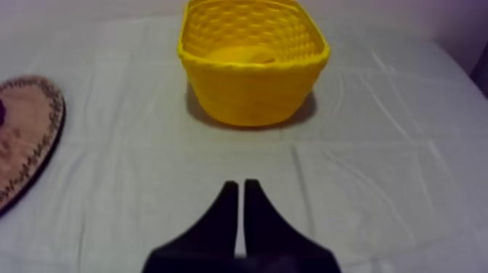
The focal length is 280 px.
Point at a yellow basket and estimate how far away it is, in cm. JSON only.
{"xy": [255, 50], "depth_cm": 48.1}
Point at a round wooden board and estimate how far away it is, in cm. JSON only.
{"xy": [31, 96], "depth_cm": 35.3}
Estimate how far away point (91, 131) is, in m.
0.333
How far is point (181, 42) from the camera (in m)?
0.293
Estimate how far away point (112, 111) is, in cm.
36.0
